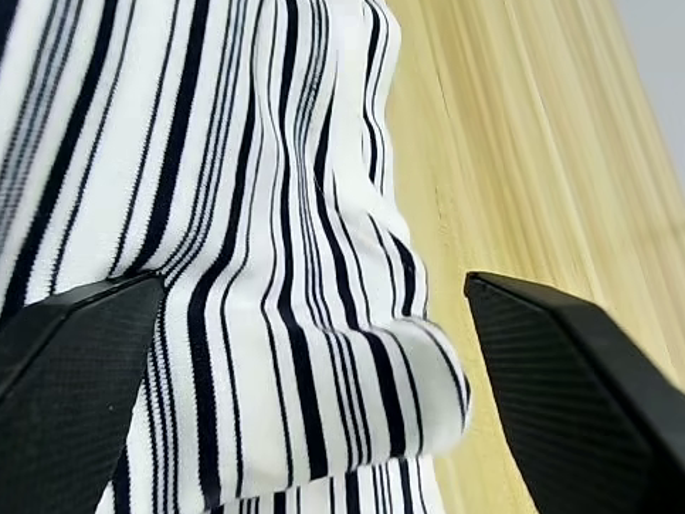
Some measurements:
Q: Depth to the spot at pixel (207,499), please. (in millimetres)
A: 85 millimetres
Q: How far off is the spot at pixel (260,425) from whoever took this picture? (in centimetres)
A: 9.3 centimetres
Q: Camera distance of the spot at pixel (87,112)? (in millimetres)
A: 86 millimetres
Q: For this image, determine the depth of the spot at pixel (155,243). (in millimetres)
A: 95 millimetres
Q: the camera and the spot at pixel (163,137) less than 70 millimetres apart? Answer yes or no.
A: No
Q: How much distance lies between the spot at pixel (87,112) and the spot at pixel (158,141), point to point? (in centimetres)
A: 1.6 centimetres
